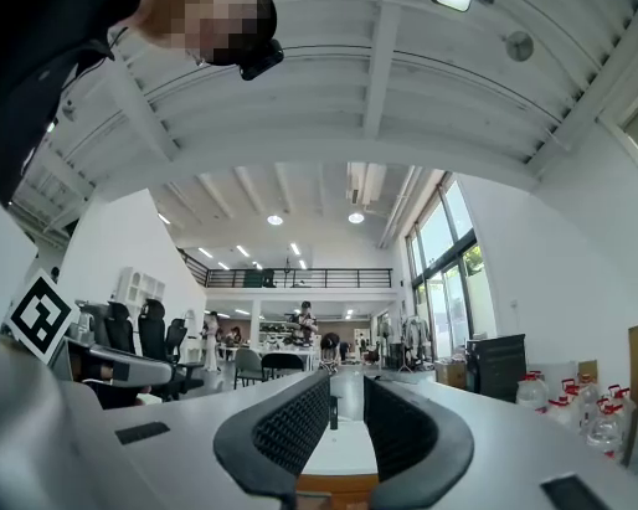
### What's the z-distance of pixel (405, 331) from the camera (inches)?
165.4

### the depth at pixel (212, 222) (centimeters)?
749.9

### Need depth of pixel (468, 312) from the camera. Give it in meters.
2.686

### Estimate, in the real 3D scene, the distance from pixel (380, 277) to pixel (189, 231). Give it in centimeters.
799.4

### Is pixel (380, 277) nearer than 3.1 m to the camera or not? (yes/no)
no

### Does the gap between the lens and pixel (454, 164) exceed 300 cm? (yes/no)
no

